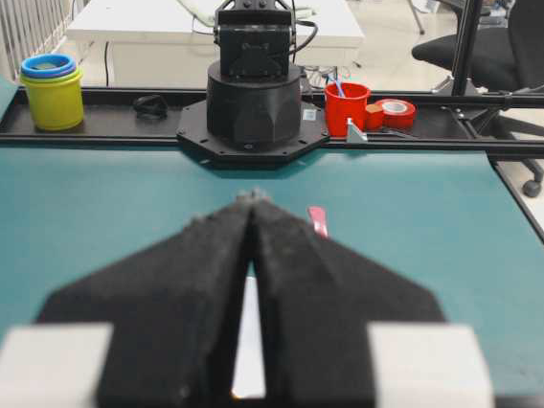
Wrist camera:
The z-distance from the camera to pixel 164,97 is 957 millimeters.
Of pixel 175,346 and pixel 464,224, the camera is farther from pixel 464,224.
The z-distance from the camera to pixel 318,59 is 1452 millimeters.
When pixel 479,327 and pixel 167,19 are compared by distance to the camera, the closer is pixel 479,327.
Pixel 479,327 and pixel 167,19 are 1187 millimeters apart.
